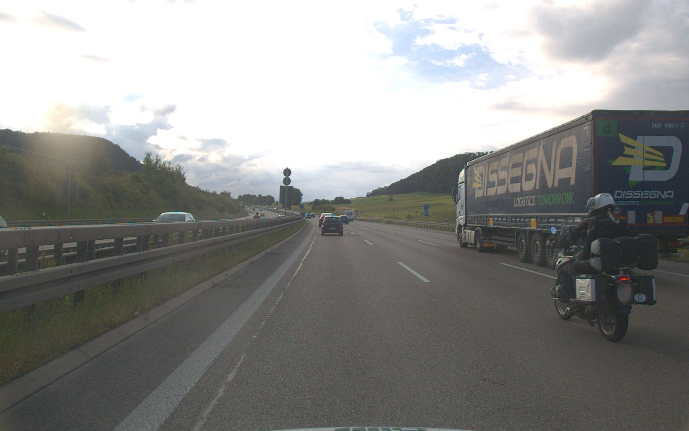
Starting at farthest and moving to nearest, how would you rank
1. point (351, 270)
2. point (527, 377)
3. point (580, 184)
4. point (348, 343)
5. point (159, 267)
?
point (351, 270) > point (580, 184) > point (159, 267) > point (348, 343) > point (527, 377)

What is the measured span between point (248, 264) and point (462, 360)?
12026 millimetres

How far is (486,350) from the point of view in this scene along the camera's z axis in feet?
22.2

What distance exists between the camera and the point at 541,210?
708 inches

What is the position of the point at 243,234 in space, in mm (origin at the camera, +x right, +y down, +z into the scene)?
(-3663, 723, 19837)

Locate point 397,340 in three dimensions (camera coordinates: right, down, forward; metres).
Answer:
(0.60, 1.55, 7.33)

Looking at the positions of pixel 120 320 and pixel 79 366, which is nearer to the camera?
pixel 79 366

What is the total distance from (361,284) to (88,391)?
8.53 metres

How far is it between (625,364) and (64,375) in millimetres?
5614

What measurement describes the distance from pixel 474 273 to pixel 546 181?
156 inches

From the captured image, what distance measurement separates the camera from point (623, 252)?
6.52 metres

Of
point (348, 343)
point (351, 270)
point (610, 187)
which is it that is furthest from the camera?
point (351, 270)

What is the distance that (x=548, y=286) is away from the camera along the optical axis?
13.1 meters

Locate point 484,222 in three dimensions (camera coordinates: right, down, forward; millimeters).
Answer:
(5733, 441, 24712)

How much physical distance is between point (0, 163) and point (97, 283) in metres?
50.8

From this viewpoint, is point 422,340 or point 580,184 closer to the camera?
point 422,340

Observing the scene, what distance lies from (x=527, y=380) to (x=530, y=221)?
45.9ft

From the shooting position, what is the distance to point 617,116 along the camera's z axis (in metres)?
13.4

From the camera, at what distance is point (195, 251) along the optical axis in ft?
42.5

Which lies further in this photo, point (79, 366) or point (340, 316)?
point (340, 316)

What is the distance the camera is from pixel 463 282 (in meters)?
14.0

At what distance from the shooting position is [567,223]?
16039mm

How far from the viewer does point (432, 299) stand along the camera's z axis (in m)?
10.8
